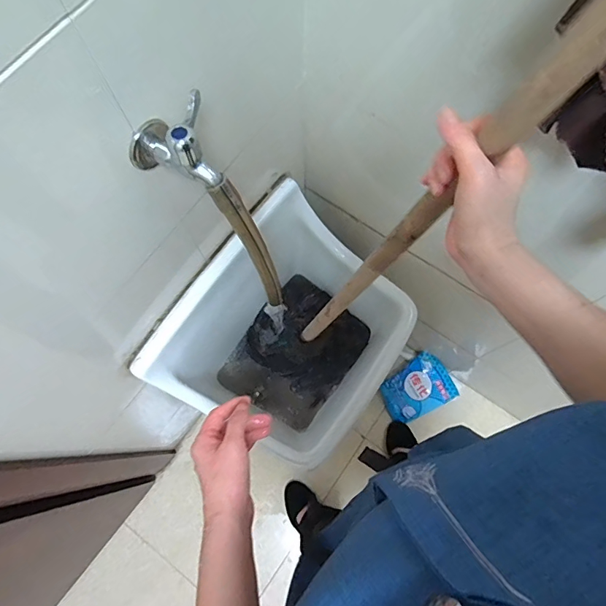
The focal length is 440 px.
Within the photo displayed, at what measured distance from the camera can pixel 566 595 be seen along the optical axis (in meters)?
0.176

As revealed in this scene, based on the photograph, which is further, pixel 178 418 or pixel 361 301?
pixel 178 418

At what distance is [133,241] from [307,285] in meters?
0.581

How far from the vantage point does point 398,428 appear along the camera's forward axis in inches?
50.84

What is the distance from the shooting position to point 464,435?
535 mm

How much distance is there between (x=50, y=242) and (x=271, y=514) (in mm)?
939

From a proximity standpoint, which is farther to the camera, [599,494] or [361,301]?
[361,301]

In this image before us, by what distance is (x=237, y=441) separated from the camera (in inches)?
16.83

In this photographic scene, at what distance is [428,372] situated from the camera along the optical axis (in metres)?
1.311

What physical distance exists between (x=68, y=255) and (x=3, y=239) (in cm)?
15.3

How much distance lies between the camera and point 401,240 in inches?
18.20

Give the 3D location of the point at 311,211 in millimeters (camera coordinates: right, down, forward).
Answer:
(16, -178, 849)

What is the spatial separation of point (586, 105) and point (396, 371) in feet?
3.340

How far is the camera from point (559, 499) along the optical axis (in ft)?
0.702

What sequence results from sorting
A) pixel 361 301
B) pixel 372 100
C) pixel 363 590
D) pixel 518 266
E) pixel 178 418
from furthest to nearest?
pixel 178 418, pixel 361 301, pixel 372 100, pixel 518 266, pixel 363 590

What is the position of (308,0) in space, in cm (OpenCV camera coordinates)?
(0.7, -37.3, 54.1)

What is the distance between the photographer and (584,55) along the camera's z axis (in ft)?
0.784

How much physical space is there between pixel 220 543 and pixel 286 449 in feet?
1.363

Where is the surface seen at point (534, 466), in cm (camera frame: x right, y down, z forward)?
(12.1, 8.5, 23.0)

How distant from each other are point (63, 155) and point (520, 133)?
111.8 cm

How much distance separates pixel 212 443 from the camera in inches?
17.49

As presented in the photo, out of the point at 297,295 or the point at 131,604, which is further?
the point at 131,604

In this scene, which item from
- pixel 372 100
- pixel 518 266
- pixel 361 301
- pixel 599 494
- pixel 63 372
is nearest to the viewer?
pixel 599 494
